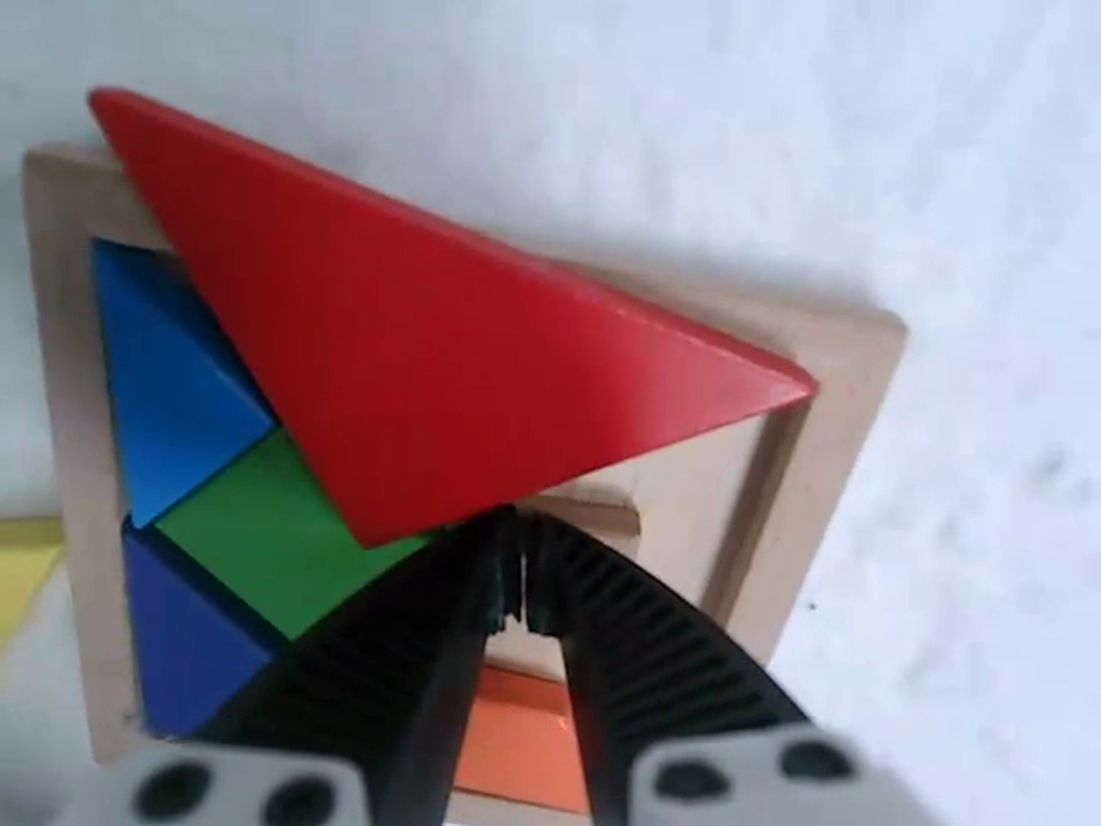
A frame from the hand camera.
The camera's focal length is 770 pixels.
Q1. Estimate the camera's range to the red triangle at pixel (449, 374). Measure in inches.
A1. Approximately 4.0 in.

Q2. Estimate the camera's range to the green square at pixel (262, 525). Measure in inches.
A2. Approximately 4.8 in.

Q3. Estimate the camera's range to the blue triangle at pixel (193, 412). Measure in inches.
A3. Approximately 4.4 in.

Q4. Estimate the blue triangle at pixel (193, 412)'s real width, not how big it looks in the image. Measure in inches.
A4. Approximately 0.7 in.

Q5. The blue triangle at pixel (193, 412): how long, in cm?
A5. Approximately 3.3 cm.

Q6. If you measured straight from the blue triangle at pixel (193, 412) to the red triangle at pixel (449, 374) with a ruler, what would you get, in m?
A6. Approximately 0.040 m.

